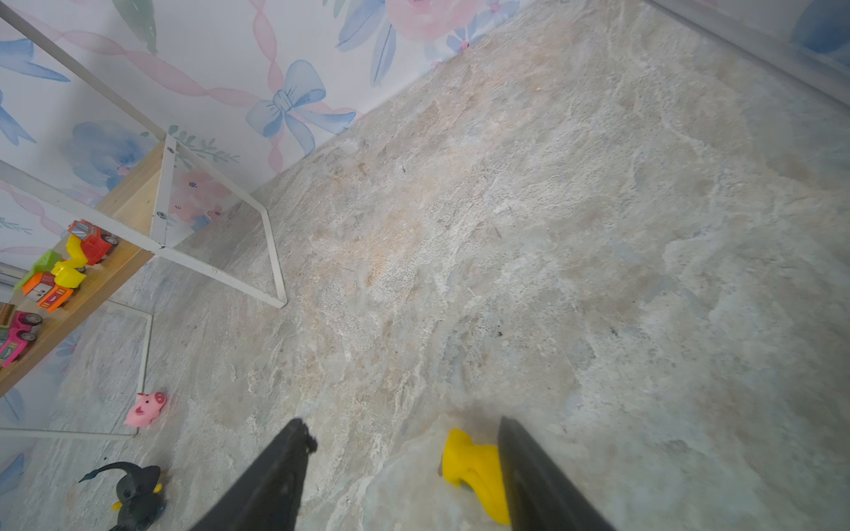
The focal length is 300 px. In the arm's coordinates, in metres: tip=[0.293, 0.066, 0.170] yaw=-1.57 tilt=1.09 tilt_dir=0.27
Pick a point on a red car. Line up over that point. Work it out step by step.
Red car: pixel (98, 242)
Going straight down, the gripper lands at: (500, 449)
Error right in the image ≈ -0.303 m
Error up in the image ≈ 0.160 m
Image right, in the arm's axes = (cos(yaw), sin(yaw)) = (cos(-1.57), sin(-1.57)) = (0.001, -1.000)
Image up, in the arm's axes = (-sin(yaw), cos(yaw)) = (1.000, 0.001)
Move = error right * image right + error up * image up = -0.303 * (0.001, -1.000) + 0.160 * (1.000, 0.001) = (0.160, 0.303) m
Target = tip + move = (0.293, 0.066) + (0.160, 0.303) = (0.453, 0.369) m
Length of the move = sqrt(0.160^2 + 0.303^2) = 0.343 m
Lined up before the move (within 0.02 m)? 0.343 >= 0.02, so no
